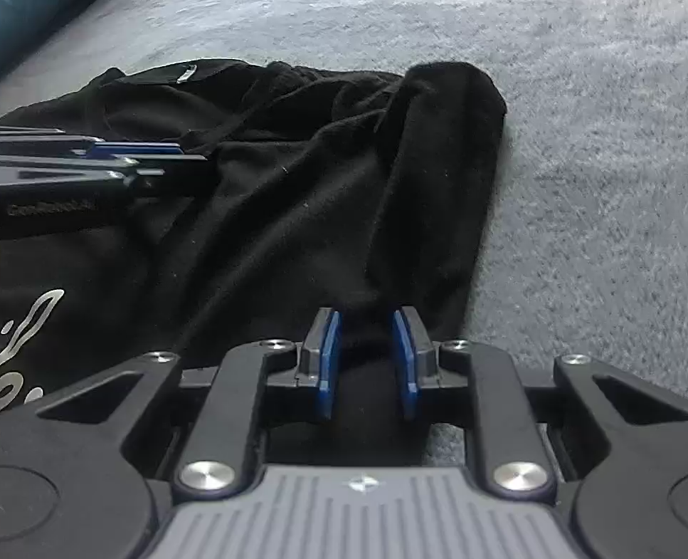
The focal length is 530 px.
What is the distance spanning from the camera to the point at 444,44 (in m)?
0.25

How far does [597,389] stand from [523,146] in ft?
0.43

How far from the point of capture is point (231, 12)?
39.7cm

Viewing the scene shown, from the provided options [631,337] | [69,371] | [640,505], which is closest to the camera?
[640,505]

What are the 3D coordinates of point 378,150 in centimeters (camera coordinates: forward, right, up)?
(19.3, 1.3, 4.8)

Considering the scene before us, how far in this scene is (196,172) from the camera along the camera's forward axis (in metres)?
0.21

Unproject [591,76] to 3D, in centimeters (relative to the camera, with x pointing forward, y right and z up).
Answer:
(19.9, 10.7, 8.6)

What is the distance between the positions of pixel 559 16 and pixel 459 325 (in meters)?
0.19

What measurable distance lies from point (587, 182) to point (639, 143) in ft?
0.09

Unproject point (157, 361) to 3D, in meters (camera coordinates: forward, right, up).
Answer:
(0.092, -0.034, -0.015)

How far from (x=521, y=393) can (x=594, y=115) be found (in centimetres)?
14.8

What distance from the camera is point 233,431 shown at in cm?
7.3

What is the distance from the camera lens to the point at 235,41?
0.35m

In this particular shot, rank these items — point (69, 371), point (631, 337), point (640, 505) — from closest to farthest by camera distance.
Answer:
point (640, 505), point (631, 337), point (69, 371)

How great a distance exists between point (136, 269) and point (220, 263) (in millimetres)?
51

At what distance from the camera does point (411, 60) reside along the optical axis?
0.25m

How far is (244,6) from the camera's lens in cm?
39.7

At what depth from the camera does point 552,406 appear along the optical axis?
3.39 inches

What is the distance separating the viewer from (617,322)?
0.14 meters

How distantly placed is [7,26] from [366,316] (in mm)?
677

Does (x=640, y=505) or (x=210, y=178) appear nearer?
(x=640, y=505)

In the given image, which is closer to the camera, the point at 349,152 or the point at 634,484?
the point at 634,484

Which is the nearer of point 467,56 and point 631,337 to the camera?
point 631,337
